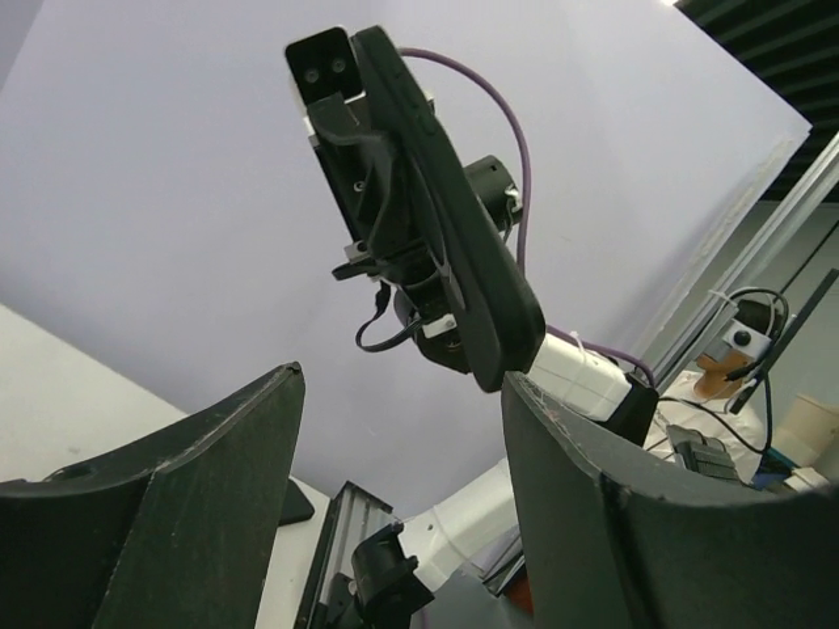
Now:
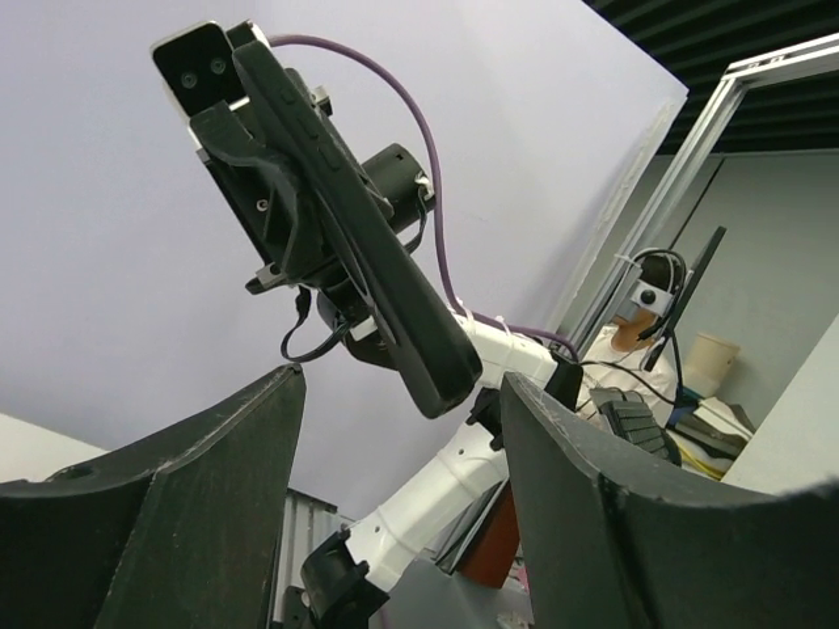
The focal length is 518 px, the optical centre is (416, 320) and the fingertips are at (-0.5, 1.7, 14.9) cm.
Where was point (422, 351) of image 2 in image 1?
[490, 301]
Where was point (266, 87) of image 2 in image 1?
[379, 62]
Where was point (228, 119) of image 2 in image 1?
[341, 108]
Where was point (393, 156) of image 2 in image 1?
[487, 167]
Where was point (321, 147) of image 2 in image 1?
[421, 115]
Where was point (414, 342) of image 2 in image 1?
[484, 293]
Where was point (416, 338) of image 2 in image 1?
[486, 289]
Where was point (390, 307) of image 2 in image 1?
[465, 263]
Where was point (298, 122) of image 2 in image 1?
[403, 95]
